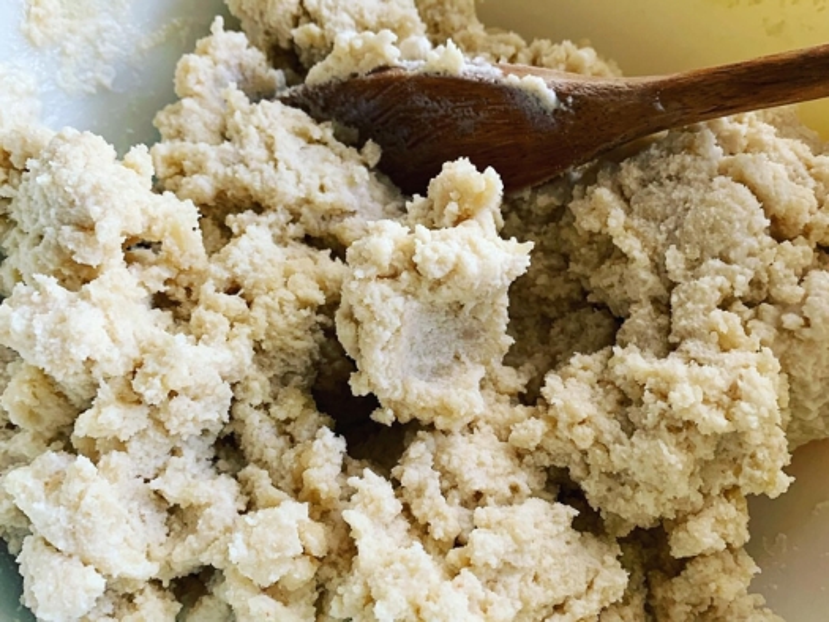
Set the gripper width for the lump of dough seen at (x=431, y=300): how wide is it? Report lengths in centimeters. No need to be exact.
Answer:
approximately 4 centimeters
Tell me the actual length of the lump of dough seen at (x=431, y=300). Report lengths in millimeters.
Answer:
approximately 65 millimeters
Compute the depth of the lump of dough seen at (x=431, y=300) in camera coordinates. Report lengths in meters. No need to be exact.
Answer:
approximately 0.30 meters
